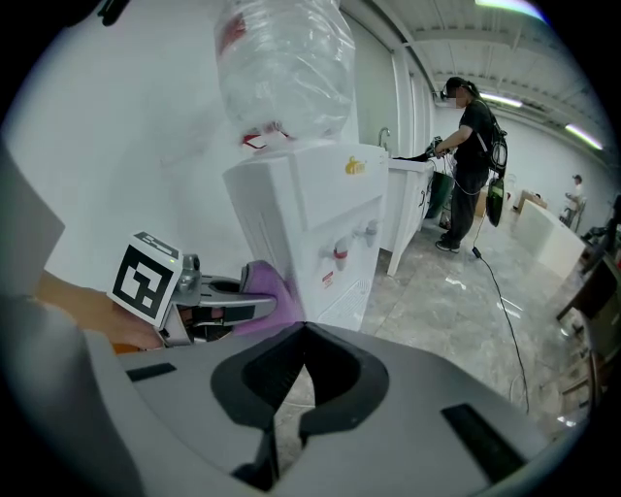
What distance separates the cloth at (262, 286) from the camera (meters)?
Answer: Close to 0.194 meters.
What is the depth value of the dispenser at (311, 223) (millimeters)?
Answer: Somewhere near 199 millimeters.
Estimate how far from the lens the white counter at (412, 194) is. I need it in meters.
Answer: It's roughly 0.672 meters from the lens.
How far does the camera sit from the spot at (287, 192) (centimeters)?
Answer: 16.0 centimeters or so.
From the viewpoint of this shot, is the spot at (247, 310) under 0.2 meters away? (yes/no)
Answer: yes
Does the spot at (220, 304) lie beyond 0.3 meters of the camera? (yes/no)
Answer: no
